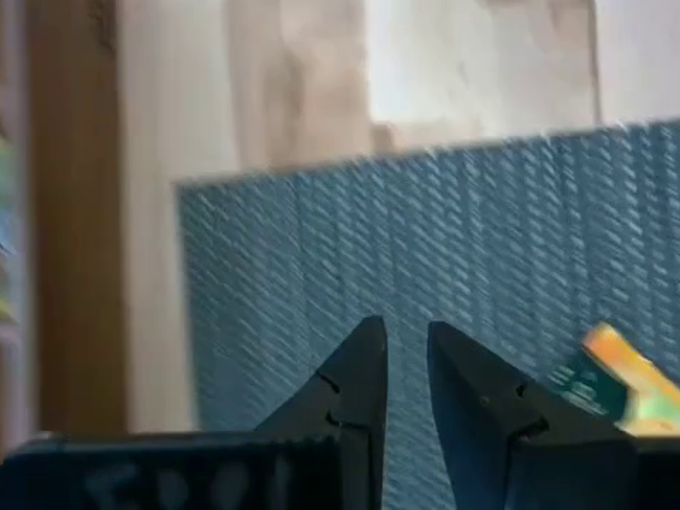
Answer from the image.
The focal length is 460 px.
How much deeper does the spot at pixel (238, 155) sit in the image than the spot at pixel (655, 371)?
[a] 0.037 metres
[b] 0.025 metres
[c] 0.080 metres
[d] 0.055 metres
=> a
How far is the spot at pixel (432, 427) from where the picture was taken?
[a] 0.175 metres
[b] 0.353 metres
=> a
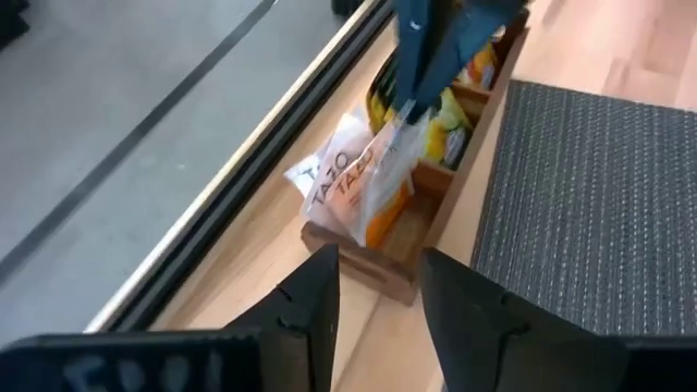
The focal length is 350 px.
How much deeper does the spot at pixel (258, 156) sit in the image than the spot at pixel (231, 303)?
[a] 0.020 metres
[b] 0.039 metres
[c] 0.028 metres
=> b
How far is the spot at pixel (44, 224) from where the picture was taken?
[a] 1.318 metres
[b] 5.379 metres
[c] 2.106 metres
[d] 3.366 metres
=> a
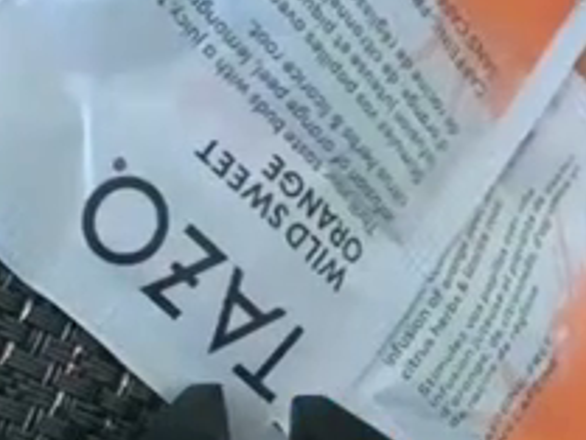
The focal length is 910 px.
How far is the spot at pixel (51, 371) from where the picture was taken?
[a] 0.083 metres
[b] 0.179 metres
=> a
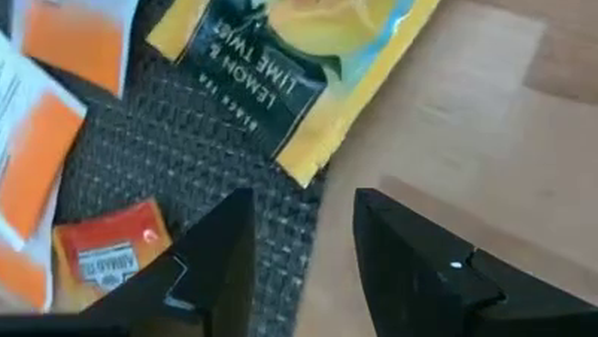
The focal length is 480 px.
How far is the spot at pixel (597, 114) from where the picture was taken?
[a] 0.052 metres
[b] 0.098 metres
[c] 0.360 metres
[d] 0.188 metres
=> b
